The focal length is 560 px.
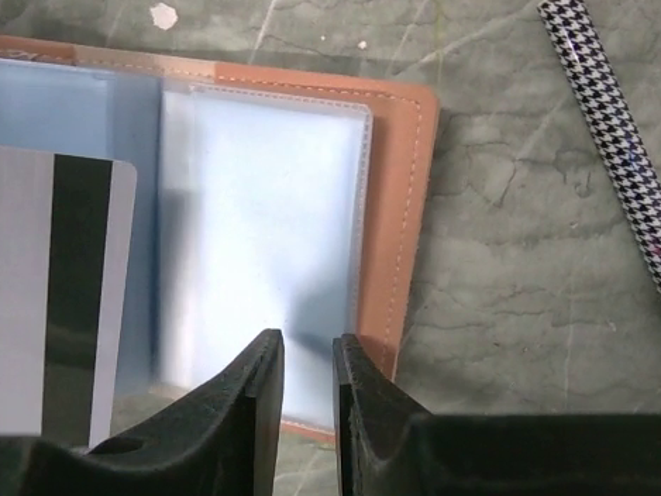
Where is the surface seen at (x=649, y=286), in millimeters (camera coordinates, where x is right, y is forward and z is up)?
(82, 142, -10)

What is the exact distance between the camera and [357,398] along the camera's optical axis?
9.5 centimetres

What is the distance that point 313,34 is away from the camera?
0.477 feet

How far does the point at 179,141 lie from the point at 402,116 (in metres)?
0.061

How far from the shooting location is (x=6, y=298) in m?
0.128

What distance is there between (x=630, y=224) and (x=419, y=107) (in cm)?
5.9

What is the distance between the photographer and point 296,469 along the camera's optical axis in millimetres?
177

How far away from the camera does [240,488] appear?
0.079 metres

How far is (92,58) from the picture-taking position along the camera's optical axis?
0.510ft

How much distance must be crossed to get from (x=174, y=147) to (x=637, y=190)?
11.8cm

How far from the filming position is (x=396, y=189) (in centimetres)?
14.4

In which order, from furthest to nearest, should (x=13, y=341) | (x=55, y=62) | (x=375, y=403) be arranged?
(x=55, y=62) > (x=13, y=341) > (x=375, y=403)

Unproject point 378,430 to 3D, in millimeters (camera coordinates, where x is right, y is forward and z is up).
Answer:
(7, 79, -26)

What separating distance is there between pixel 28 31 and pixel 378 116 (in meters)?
0.106

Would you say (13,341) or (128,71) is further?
(128,71)

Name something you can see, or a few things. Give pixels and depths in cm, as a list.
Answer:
- checked black-and-white pen [653,182]: 12.8 cm
- card holder [403,223]: 14.6 cm

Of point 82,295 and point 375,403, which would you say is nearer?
point 375,403

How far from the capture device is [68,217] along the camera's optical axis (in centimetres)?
12.6
